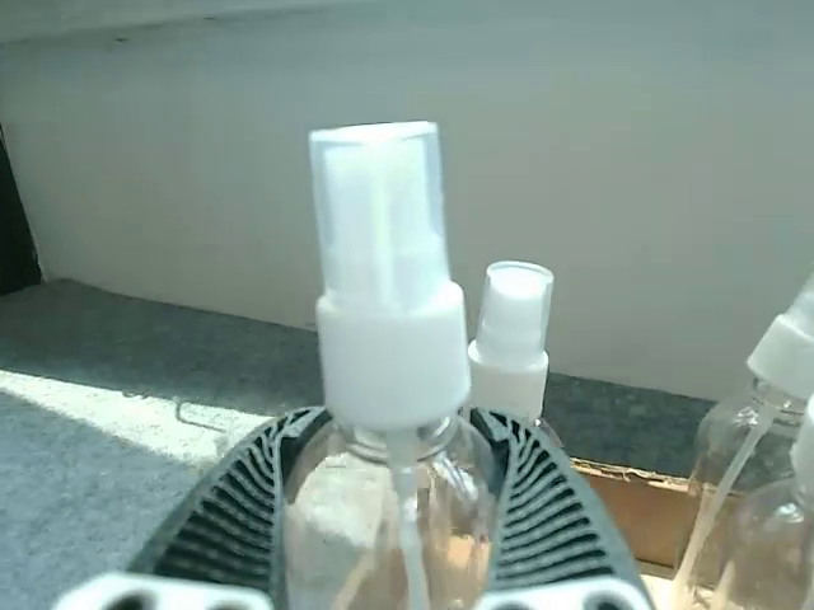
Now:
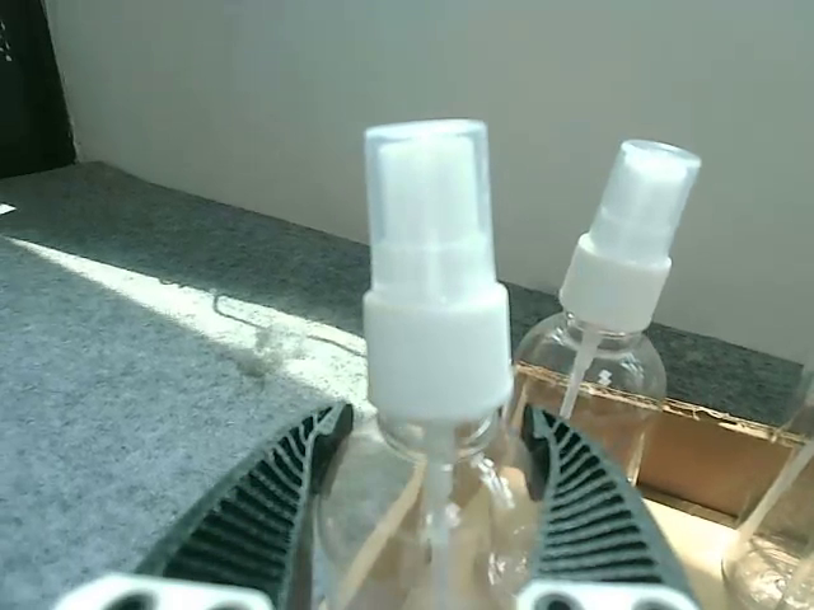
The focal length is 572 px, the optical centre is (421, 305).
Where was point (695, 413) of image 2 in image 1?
[625, 475]
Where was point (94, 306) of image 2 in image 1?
[58, 428]
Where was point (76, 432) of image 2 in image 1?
[41, 561]
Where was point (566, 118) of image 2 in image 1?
[490, 204]
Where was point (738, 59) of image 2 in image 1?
[630, 141]
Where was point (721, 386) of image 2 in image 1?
[663, 439]
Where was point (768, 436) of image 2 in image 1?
[688, 489]
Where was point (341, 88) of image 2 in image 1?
[285, 192]
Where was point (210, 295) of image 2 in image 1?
[173, 403]
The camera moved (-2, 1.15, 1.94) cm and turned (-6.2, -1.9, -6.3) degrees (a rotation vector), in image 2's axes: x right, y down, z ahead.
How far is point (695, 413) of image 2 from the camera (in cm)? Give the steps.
In image 1: (625, 475)
Lens distortion: small
With the camera's turn undone = (625, 475) rotated by (6.2, 1.9, 6.3) degrees = (624, 433)
Disparity in x = 624 - 695 = -71 px
Pixels from centre = 624 - 421 = 203 px
Depth = (focal length · move right - pixels from centre · move ahead) / disparity = (572 · (-2) - 203 · 1.94) / (-71) = (-1144 - 393.82) / (-71) = -1537.82 / (-71) = 21.7 cm
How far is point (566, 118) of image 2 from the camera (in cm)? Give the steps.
In image 1: (490, 204)
Lens distortion: small
With the camera's turn undone = (490, 204) rotated by (6.2, 1.9, 6.3) degrees = (526, 148)
Disparity in x = 526 - 566 = -40 px
Pixels from centre = 526 - 421 = 105 px
Depth = (focal length · move right - pixels from centre · move ahead) / disparity = (572 · (-2) - 105 · 1.94) / (-40) = (-1144 - 203.7) / (-40) = -1347.7 / (-40) = 33.7 cm
